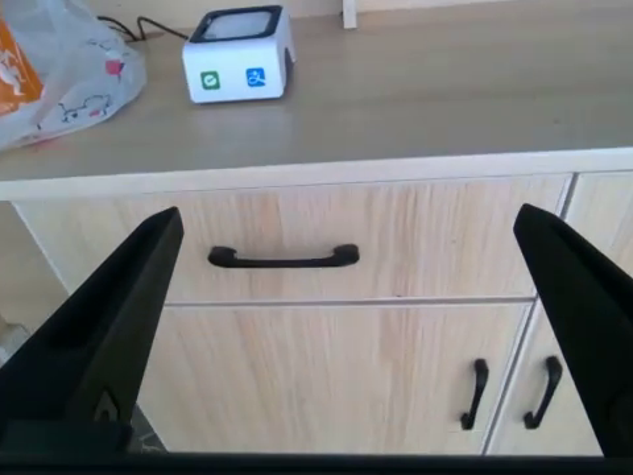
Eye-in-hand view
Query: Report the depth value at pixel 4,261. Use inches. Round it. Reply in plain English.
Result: Depth: 40 inches.
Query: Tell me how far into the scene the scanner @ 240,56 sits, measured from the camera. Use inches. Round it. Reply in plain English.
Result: The camera is 13 inches from the scanner @ 240,56.
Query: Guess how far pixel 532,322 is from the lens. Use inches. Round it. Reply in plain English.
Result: I'd estimate 14 inches.
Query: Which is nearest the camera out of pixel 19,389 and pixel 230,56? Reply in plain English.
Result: That's pixel 19,389.
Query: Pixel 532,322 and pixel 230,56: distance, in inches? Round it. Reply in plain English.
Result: 13 inches or so.
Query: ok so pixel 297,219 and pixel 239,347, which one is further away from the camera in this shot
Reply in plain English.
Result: That's pixel 239,347.
